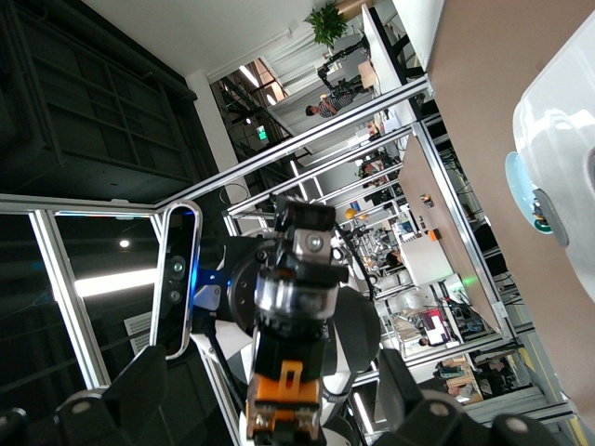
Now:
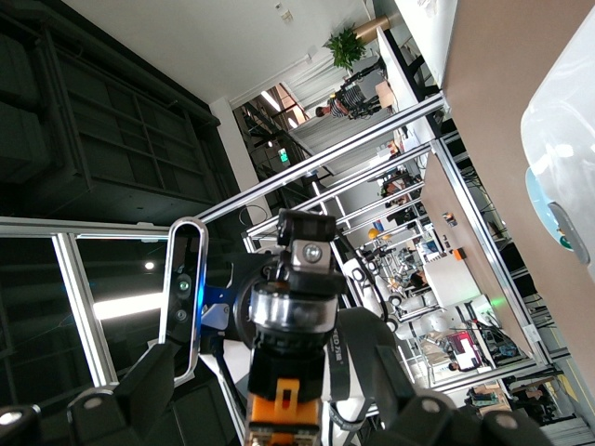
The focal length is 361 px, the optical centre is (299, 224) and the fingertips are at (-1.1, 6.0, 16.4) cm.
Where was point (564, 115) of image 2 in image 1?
[557, 108]
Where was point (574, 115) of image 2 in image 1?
[566, 109]
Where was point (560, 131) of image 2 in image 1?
[551, 123]
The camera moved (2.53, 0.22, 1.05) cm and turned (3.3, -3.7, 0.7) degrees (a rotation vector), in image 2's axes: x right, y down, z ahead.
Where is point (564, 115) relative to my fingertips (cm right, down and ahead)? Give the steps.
Same point in image 1: (557, 108)
Lens distortion: small
Without the rotation = (557, 108) rotated by (-3.3, 3.7, -0.7) degrees = (588, 122)
Shift in x = 588 − 564 = 24 px
Pixels from centre = 588 − 299 = 289 px
Depth = (focal length × move right − pixels from centre × move ahead) ÷ shift = (361 × 2.53 − 289 × 1.05) ÷ 24 = (913.33 − 303.45) ÷ 24 = 609.88 ÷ 24 = 25.4 cm
Right of the camera ≈ 18.9 cm
Down from the camera ≈ -7.8 cm
From the fingertips = (right, down, depth) − fingertips = (18.9, -7.8, 25.4) − (-1.1, 6.0, 16.4) = (20.0, -13.8, 9.0) cm
Would closing now pinch that exact spot? no
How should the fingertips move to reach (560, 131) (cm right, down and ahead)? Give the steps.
Same point in image 1: (551, 123)
Lens distortion: small
Without the rotation = (551, 123) rotated by (-3.3, 3.7, -0.7) degrees = (582, 137)
Shift in x = 582 − 560 = 22 px
Pixels from centre = 582 − 299 = 283 px
Depth = (focal length × move right − pixels from centre × move ahead) ÷ shift = (361 × 2.53 − 283 × 1.05) ÷ 22 = (913.33 − 297.15) ÷ 22 = 616.18 ÷ 22 = 28.0 cm
Right of the camera ≈ 20.5 cm
Down from the camera ≈ -7.3 cm
From the fingertips = (right, down, depth) − fingertips = (20.5, -7.3, 28.0) − (-1.1, 6.0, 16.4) = (21.6, -13.3, 11.6) cm
Would closing now pinch that exact spot? no
